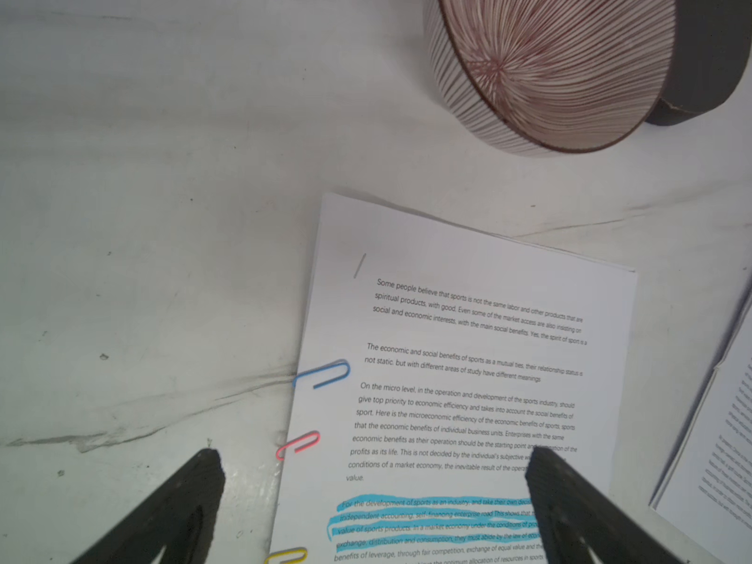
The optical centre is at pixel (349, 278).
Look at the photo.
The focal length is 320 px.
<question>Roughly where is the blue paperclip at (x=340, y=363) relative to the camera, in centimeters? Use x right, y down, z forward for the axes and give x, y, z.</question>
<answer>[-1.3, 3.7, 15.9]</answer>
